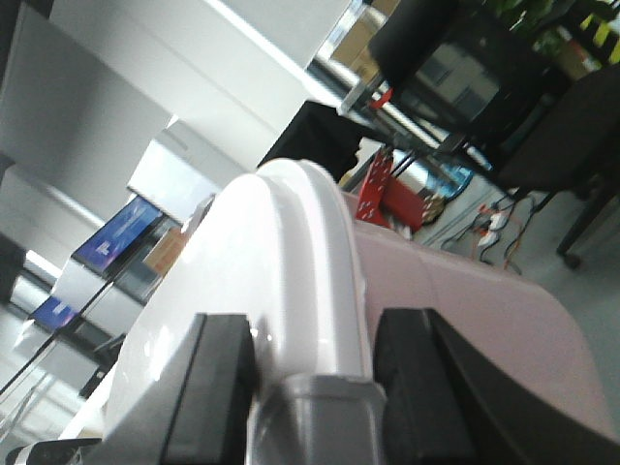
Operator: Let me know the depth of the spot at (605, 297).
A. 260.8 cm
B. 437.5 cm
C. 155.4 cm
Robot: C. 155.4 cm
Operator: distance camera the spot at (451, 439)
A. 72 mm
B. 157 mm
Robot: A. 72 mm
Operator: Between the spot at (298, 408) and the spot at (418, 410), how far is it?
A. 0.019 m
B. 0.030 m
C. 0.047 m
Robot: B. 0.030 m
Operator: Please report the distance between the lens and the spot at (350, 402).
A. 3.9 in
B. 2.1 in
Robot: A. 3.9 in
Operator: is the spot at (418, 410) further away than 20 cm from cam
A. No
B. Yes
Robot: A. No
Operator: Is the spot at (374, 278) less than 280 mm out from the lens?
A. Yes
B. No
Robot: A. Yes
